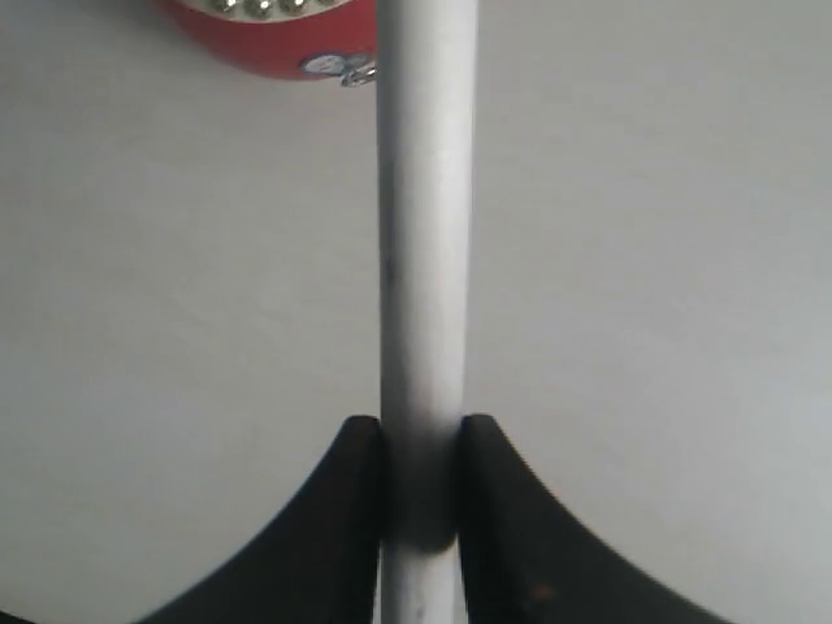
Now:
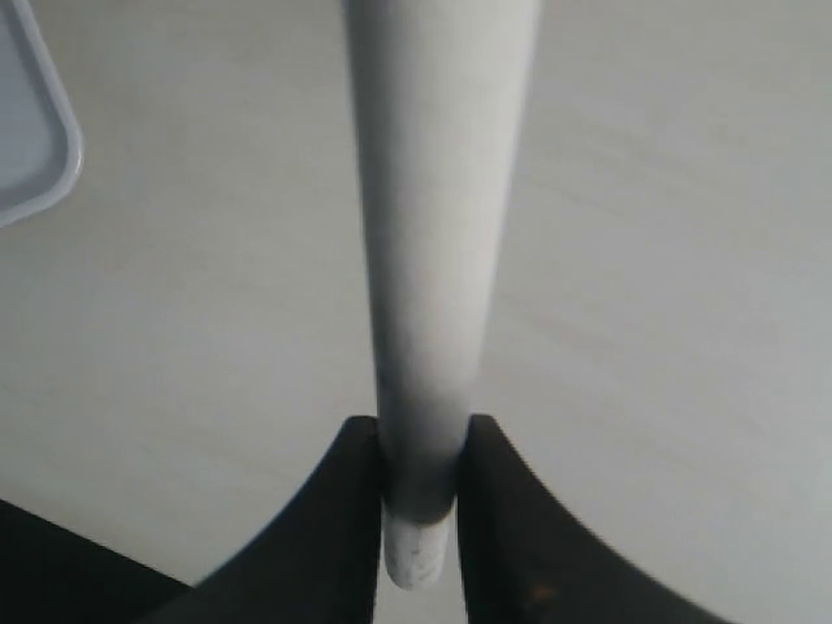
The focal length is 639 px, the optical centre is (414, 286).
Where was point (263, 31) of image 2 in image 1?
[139, 118]
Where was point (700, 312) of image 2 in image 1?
[552, 357]
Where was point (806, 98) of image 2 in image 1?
[626, 168]
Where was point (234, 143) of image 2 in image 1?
[116, 222]
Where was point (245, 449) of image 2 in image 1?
[140, 514]
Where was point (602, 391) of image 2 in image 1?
hidden
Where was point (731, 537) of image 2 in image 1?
hidden
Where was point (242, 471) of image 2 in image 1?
[139, 536]
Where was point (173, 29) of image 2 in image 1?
[51, 117]
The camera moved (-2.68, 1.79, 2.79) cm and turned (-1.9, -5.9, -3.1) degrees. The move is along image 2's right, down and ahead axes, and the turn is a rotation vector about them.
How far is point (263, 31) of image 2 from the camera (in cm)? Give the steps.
In image 1: (139, 118)
Lens distortion: small
With the camera's turn undone = (139, 118) rotated by (1.9, 5.9, 3.1) degrees = (221, 89)
Disparity in y = 89 - 31 = 58 px
Pixels from centre = 89 - 286 = -197 px
Depth = (focal length × move down - pixels from centre × move ahead) / disparity = (639 × 1.79 - (-197) × 2.79) / 58 = (1143.81 - (-549.63)) / 58 = 1693.44 / 58 = 29.2 cm
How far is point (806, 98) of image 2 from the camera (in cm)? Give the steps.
In image 1: (626, 168)
Lens distortion: small
With the camera's turn undone = (626, 168) rotated by (1.9, 5.9, 3.1) degrees = (711, 155)
Disparity in x = 711 - 806 = -95 px
Pixels from centre = 711 - 414 = 297 px
Depth = (focal length × move right - pixels from centre × move ahead) / disparity = (639 × (-2.68) - 297 × 2.79) / (-95) = (-1712.52 - 828.63) / (-95) = -2541.15 / (-95) = 26.7 cm
